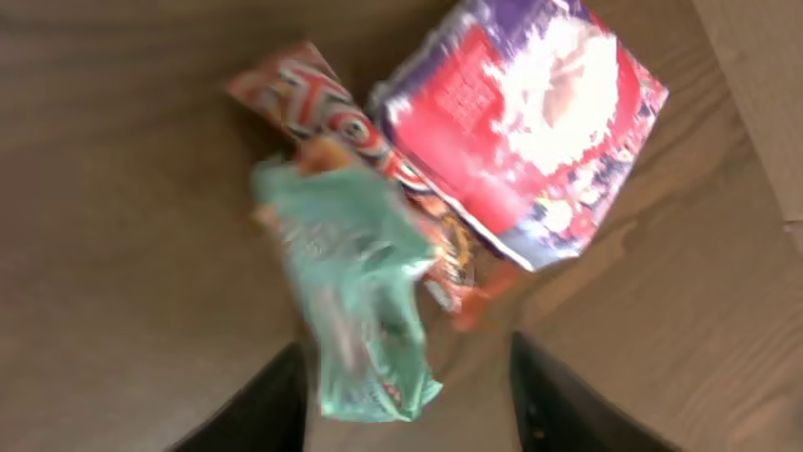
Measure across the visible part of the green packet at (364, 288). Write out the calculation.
Real span ~ 11.2 cm
Endpoints: (329, 172), (404, 419)
Apparent span = sqrt((404 - 329)**2 + (419 - 172)**2) = 258 px
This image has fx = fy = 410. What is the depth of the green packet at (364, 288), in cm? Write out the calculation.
Depth = focal length * real span / apparent span = 410 * 11.2 / 258 = 17.8 cm
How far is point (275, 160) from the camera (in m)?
0.210
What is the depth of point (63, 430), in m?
0.170
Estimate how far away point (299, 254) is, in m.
0.179
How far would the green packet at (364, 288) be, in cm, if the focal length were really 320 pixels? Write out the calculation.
Depth = focal length * real span / apparent span = 320 * 11.2 / 258 = 13.9 cm
